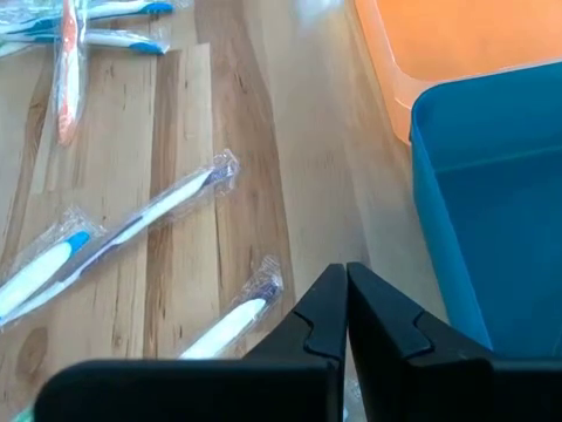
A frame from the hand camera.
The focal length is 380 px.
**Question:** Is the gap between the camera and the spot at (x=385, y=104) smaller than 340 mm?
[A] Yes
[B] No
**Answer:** A

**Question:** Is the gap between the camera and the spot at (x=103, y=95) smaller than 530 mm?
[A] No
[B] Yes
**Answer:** B

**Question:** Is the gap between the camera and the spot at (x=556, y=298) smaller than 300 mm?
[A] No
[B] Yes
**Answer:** B

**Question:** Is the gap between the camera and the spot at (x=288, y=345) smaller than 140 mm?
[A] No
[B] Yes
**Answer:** B

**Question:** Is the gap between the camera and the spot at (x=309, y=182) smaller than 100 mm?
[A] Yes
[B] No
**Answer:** B

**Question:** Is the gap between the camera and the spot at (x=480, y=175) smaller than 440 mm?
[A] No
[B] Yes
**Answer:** B

